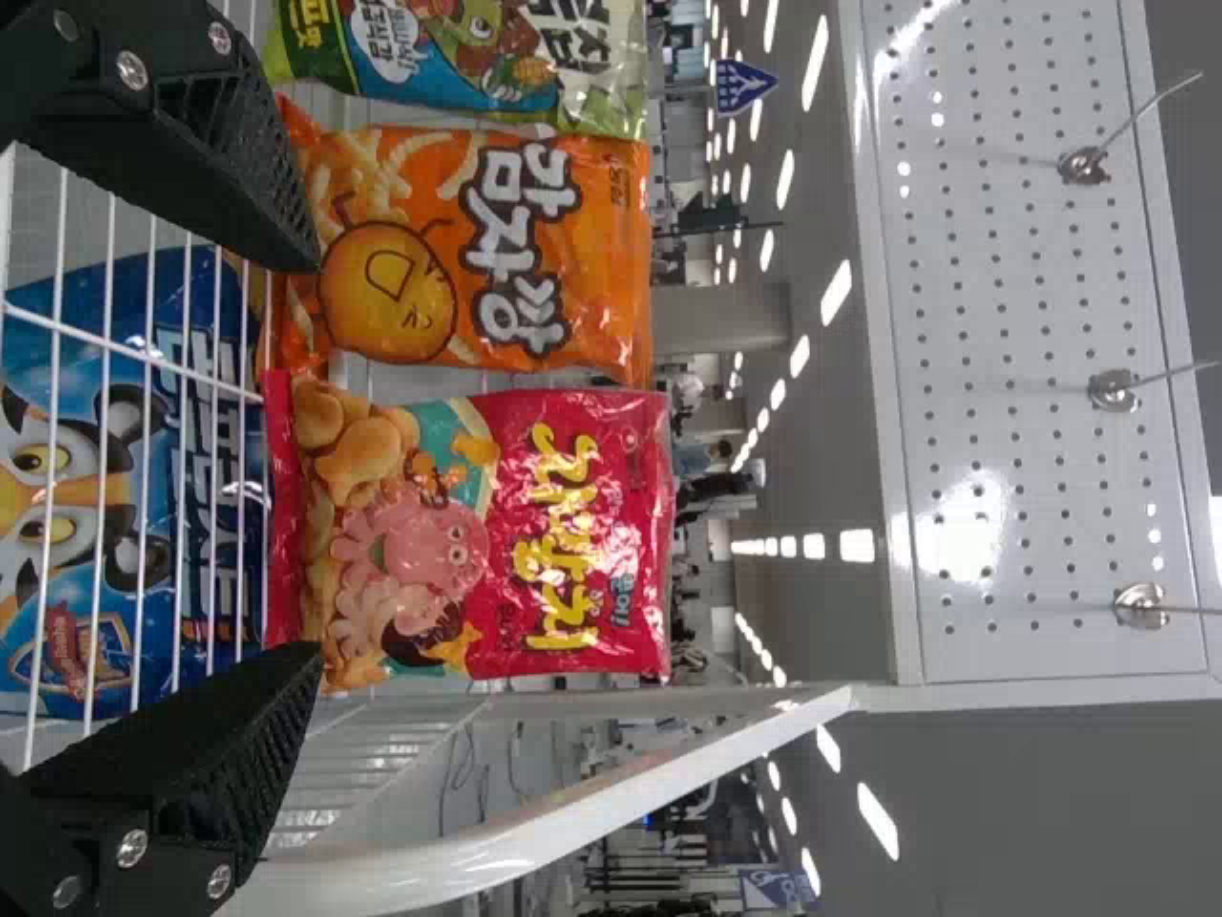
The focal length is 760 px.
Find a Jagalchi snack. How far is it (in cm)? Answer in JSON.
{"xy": [482, 535], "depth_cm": 41.6}
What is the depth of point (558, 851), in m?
0.24
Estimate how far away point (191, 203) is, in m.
0.13
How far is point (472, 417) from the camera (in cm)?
43.5
